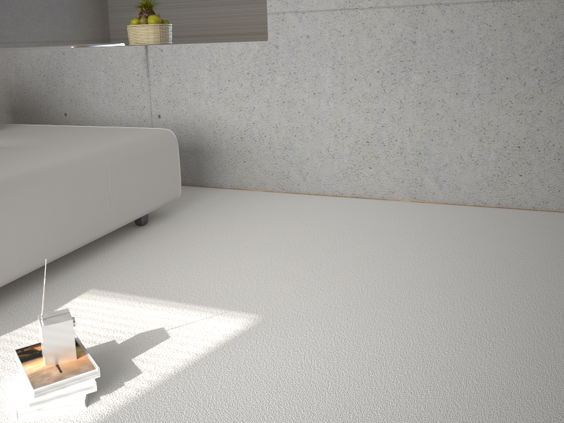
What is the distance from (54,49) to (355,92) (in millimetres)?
2372

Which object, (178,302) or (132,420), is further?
(178,302)

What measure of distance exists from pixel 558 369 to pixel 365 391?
608 mm

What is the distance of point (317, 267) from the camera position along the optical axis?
275 cm

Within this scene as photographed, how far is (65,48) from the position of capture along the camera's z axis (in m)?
4.38

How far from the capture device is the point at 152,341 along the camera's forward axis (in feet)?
7.02

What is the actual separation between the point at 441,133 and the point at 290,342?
195cm

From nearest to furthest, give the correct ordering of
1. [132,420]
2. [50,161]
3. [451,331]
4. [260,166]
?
1. [132,420]
2. [451,331]
3. [50,161]
4. [260,166]

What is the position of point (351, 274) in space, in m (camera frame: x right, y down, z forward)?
(0.30, 0.27, 2.66)

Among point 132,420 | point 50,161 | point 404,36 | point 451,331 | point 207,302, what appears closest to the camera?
point 132,420

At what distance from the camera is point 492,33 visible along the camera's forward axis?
3.30 m

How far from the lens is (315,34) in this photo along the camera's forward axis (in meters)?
3.66

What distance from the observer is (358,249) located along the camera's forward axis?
2.95 meters

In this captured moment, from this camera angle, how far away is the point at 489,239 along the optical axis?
9.97 ft

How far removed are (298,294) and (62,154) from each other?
131cm

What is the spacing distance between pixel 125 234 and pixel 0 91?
232 cm

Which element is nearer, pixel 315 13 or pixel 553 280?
pixel 553 280

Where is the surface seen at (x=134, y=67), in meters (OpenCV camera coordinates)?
(-1.07, -1.04, 4.20)

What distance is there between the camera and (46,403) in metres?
1.74

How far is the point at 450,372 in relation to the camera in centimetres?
191

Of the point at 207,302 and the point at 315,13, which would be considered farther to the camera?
the point at 315,13

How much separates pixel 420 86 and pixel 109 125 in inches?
91.0

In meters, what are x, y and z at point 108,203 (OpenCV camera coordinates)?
(-0.86, -0.04, 2.95)
